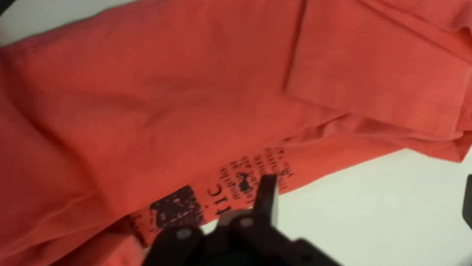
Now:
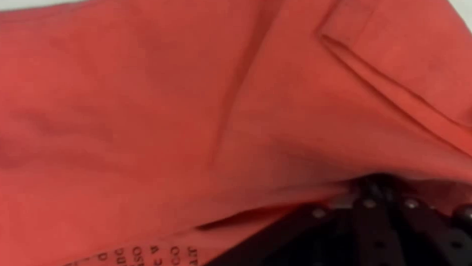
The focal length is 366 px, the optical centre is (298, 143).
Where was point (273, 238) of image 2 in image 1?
on the gripper
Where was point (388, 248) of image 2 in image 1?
on the gripper
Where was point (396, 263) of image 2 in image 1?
on the gripper
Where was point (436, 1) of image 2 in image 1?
out of view
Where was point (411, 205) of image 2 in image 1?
on the gripper
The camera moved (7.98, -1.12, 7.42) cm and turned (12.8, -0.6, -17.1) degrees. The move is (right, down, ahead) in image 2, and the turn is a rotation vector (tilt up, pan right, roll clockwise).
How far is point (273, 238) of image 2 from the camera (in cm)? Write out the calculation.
Match in image 1: it moves with the camera, so can't triangulate
Depth by eye ~ 10.7 cm
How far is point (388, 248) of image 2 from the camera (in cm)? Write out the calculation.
Match in image 1: it moves with the camera, so can't triangulate
Depth by eye ~ 9.6 cm
